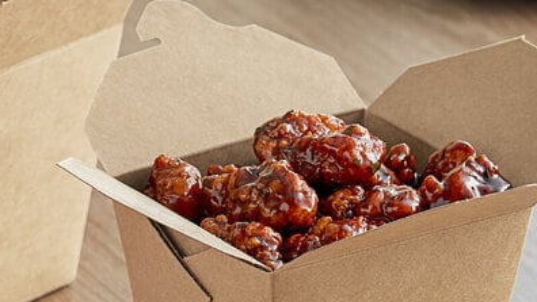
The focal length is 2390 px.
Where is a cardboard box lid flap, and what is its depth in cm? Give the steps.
Pixel: (206, 87)
Endpoints: (92, 109), (336, 65)
Span in pixels = √((336 − 92)² + (109 − 65)²) = 248 px
Real span ≈ 7.8 cm
Distance from the camera = focal length × real span ÷ span in pixels = 2390 × 7.8 ÷ 248 = 75.2 cm
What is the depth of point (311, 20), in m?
1.031
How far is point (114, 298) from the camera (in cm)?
82.4
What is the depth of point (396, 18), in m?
1.031
